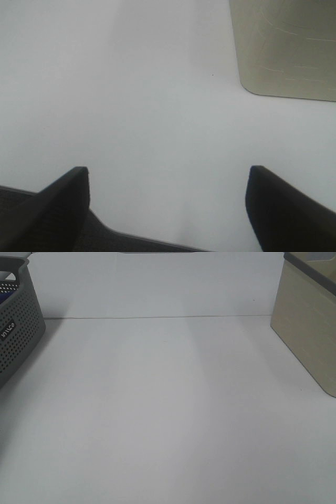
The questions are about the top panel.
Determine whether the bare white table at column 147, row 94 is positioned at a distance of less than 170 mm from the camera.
no
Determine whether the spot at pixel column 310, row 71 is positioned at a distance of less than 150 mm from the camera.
no
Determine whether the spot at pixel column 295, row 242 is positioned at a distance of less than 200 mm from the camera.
yes
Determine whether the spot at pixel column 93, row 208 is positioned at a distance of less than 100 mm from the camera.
no
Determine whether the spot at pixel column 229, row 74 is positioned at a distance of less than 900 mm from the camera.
yes
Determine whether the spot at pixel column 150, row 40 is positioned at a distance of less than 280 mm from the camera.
no
